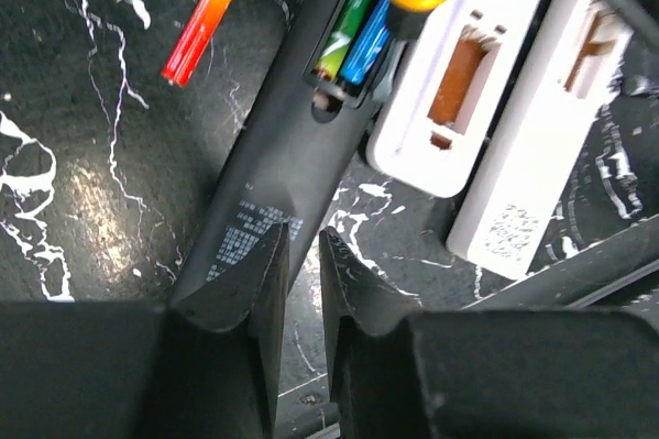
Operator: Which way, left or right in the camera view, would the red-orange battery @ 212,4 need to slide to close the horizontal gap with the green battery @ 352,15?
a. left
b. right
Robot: b
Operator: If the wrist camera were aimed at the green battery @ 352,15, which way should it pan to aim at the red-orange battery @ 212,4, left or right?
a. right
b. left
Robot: b
